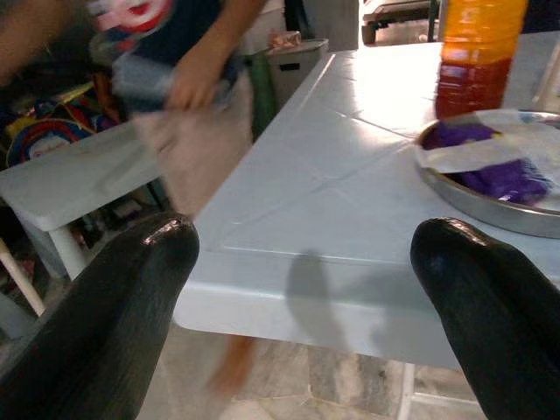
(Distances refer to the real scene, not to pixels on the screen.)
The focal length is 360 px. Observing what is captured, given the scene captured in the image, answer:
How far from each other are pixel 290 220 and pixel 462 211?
0.116 m

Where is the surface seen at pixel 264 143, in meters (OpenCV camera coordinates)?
(-0.021, -0.074, 0.405)

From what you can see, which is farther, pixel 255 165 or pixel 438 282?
pixel 255 165

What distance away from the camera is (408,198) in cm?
26.4

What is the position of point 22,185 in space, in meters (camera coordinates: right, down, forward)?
(-0.751, -0.069, 1.018)

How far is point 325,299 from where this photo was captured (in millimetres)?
189

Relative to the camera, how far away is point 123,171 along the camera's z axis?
99.6 centimetres

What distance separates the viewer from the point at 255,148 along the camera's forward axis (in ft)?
1.293

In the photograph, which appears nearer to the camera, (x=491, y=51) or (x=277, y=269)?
(x=277, y=269)

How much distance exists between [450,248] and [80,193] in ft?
3.314

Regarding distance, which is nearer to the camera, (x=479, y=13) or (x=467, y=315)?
(x=467, y=315)

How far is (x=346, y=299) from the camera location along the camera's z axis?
0.187 meters

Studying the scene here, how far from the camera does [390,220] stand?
0.243 m

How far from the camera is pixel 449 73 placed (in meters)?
0.347

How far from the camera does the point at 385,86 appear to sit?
547 mm

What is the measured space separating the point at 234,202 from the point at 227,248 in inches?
2.48

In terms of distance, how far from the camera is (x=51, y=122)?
4.200ft

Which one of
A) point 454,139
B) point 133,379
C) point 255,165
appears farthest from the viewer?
point 255,165

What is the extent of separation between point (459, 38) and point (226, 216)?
0.884ft

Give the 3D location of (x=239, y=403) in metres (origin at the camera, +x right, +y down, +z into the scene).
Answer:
(-0.107, 0.476, 0.864)

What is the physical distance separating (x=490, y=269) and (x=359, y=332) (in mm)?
129

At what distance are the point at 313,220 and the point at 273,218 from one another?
1.18 inches

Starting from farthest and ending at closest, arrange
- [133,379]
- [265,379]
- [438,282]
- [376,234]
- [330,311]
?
[265,379]
[376,234]
[330,311]
[438,282]
[133,379]
